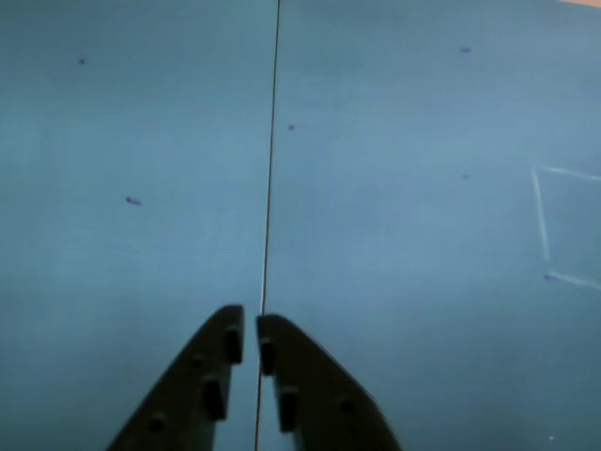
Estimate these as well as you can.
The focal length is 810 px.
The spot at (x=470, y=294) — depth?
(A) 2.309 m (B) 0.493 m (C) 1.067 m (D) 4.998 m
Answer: (B) 0.493 m
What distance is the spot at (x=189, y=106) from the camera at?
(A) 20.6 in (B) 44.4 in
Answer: (A) 20.6 in
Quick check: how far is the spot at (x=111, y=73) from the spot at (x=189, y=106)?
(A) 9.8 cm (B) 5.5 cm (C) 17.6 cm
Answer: (B) 5.5 cm
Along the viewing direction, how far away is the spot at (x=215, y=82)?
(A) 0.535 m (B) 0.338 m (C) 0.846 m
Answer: (A) 0.535 m
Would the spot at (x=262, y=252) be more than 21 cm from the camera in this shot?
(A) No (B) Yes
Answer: (B) Yes
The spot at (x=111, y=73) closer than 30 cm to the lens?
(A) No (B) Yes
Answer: (A) No
